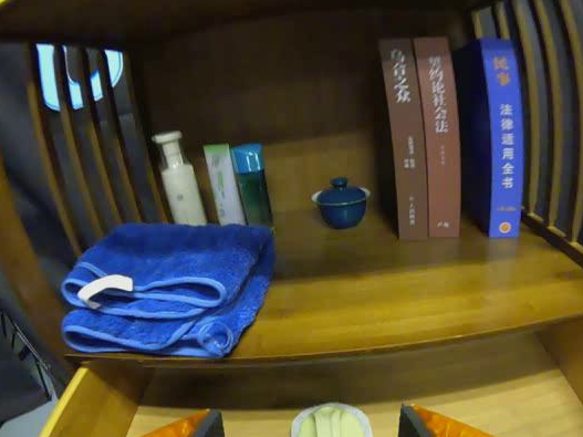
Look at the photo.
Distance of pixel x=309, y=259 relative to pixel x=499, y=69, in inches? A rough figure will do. 13 inches or so.
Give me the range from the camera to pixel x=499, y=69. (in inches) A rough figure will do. About 12 inches.
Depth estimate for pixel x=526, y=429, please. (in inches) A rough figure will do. Pixel x=526, y=429 sits about 9 inches away.
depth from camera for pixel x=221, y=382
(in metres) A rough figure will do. Pixel x=221, y=382 sits about 0.37 metres away.
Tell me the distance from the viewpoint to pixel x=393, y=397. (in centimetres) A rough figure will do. 30 centimetres.
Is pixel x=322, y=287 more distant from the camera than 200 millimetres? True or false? True
